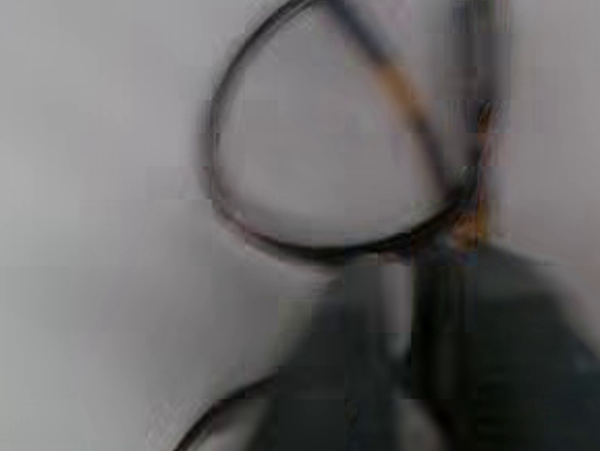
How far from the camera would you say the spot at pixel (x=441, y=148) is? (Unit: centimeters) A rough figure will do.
Approximately 13 centimeters.
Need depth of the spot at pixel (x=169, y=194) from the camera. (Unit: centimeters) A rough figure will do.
Close to 13 centimeters.
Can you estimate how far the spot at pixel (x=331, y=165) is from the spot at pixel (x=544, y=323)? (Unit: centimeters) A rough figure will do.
Somewhere around 6 centimeters.
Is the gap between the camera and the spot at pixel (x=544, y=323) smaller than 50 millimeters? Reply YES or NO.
NO
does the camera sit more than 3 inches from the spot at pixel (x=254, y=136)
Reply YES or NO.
YES
